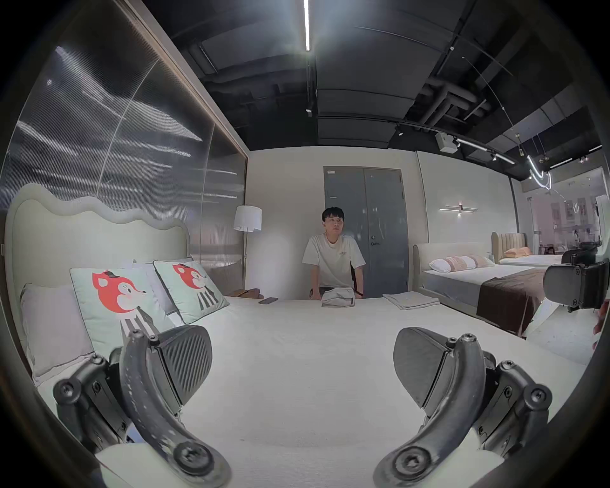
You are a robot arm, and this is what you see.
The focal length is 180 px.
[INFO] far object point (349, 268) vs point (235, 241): point (235, 241)
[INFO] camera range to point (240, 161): 2.72 meters
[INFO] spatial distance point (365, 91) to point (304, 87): 1.41 meters
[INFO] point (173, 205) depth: 1.28 meters
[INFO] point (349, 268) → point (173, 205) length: 1.69 meters
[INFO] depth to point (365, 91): 1.59 meters
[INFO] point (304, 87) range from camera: 2.39 meters
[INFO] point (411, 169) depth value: 2.83 meters
